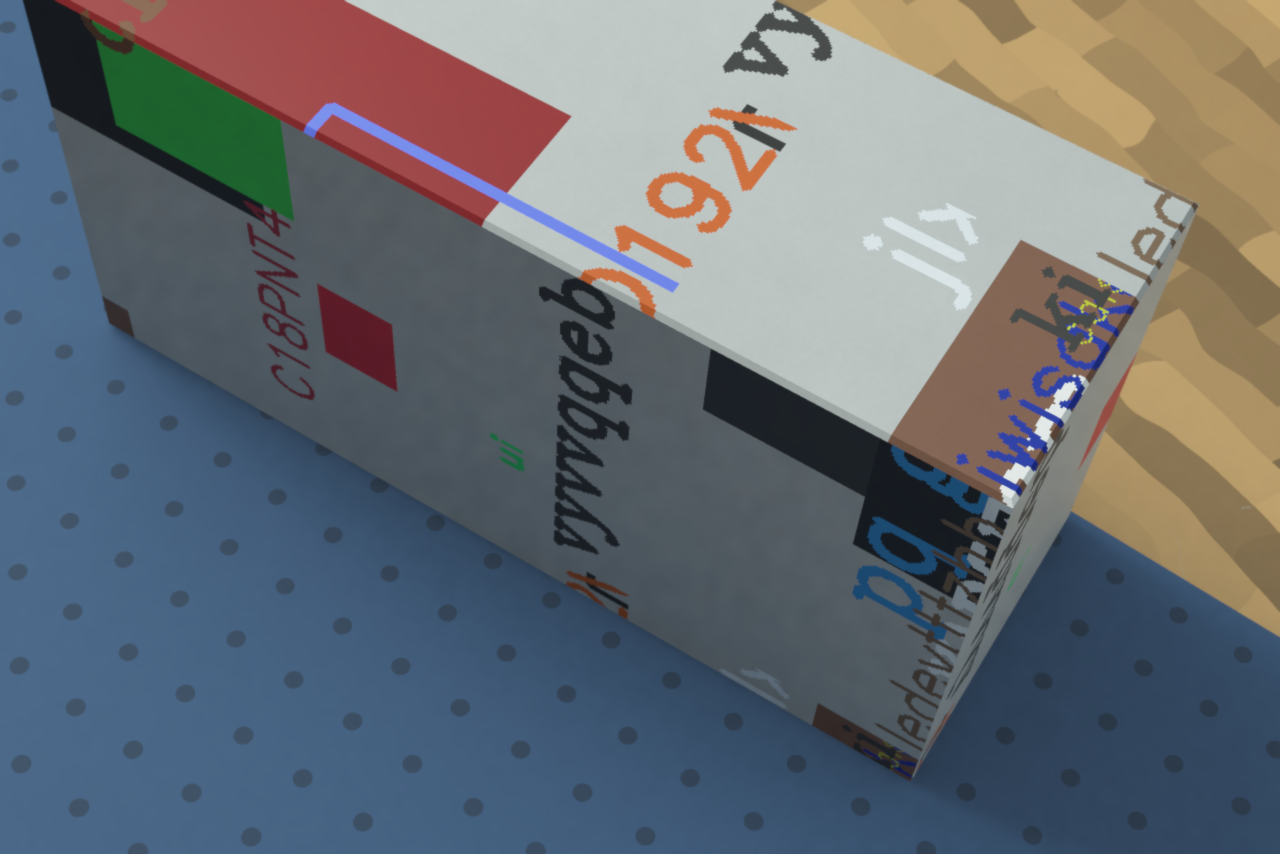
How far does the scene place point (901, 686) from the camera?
0.351m

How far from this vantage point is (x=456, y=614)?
1.271ft

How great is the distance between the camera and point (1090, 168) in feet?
1.076

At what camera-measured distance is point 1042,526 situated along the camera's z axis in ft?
1.178

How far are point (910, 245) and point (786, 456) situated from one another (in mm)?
35

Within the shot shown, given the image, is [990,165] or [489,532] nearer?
[990,165]

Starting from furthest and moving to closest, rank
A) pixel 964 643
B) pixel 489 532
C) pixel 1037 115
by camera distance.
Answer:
1. pixel 1037 115
2. pixel 489 532
3. pixel 964 643

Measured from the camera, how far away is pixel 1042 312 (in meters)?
0.314

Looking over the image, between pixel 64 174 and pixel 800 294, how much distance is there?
185 mm

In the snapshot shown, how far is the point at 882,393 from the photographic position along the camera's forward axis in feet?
1.000

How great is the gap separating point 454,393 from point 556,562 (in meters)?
0.042

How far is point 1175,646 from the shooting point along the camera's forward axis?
391mm

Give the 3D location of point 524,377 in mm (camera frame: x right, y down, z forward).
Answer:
(-18, -8, 344)

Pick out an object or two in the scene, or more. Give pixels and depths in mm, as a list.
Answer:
- box (638, 303): 311 mm

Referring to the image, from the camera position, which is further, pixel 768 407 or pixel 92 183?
pixel 92 183

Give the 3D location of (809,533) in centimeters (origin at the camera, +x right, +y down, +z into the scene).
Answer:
(2.5, 1.6, 33.1)

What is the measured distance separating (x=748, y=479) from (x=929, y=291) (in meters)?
0.040

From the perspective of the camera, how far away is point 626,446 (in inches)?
13.47
